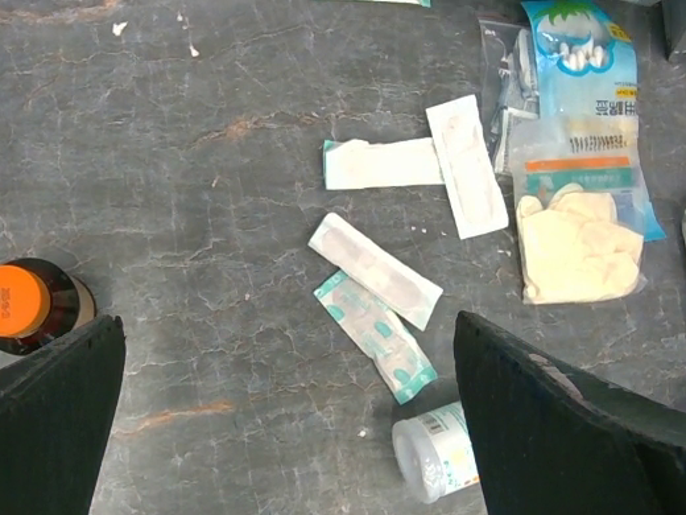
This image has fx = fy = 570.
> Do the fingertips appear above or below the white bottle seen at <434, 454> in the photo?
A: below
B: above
B
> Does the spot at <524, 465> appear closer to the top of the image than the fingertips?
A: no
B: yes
A
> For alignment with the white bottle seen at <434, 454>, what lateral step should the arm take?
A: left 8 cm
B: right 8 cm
B
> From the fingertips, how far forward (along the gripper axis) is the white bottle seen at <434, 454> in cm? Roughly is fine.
3 cm
